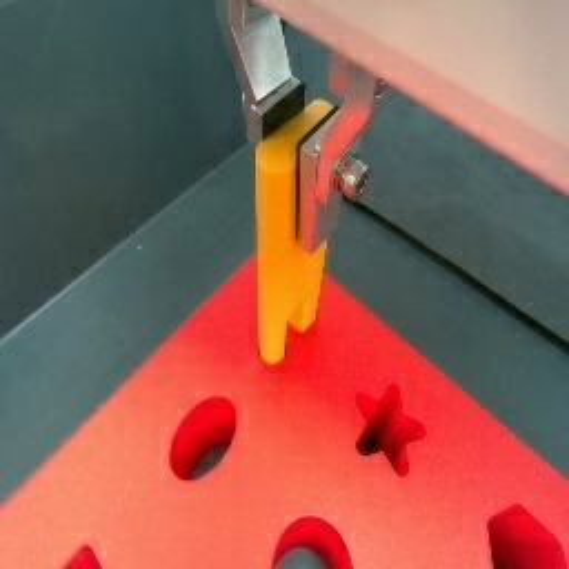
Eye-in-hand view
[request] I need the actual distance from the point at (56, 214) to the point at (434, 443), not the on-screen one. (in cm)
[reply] 28.0
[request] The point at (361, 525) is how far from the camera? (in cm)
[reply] 15.4
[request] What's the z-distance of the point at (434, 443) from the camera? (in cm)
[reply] 17.5
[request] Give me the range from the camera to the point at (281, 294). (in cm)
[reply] 16.5
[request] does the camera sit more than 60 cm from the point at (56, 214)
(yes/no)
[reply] No
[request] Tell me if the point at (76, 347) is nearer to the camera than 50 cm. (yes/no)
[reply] Yes
